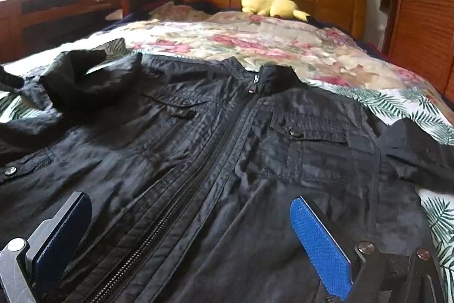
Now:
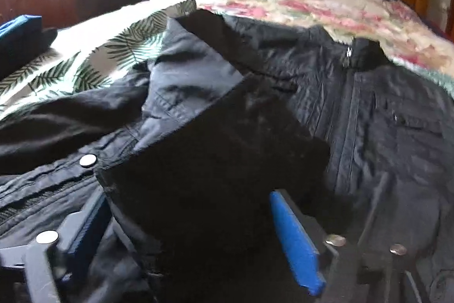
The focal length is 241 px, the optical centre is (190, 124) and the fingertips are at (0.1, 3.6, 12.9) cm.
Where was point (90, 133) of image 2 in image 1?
[15, 152]
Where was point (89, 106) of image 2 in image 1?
[16, 131]
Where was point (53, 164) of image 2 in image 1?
out of view
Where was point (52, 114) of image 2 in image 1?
out of view
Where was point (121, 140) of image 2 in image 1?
[38, 158]
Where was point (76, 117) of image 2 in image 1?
[6, 140]
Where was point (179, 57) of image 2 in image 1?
[89, 93]
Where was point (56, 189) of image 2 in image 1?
out of view
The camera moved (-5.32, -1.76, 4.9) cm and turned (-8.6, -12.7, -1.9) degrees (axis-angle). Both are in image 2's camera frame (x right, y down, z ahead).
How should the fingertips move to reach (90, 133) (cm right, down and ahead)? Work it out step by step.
Same point in image 1: (15, 152)
Lens distortion: too large to triangulate
Depth by eye: about 20.7 cm
Right of the camera: about -9.2 cm
Down from the camera: about 0.8 cm
Offset = (right, down, depth) - fingertips = (-9.2, 0.8, 20.7) - (0.1, 3.6, 12.9) = (-9.3, -2.8, 7.8) cm
Between the fingers? no
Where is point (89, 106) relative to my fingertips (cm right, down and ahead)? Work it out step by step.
Same point in image 1: (16, 131)
Lens distortion: too large to triangulate
Depth by eye: about 22.5 cm
Right of the camera: about -10.2 cm
Down from the camera: about -1.9 cm
Offset = (right, down, depth) - fingertips = (-10.2, -1.9, 22.5) - (0.1, 3.6, 12.9) = (-10.3, -5.5, 9.6) cm
Between the fingers? no
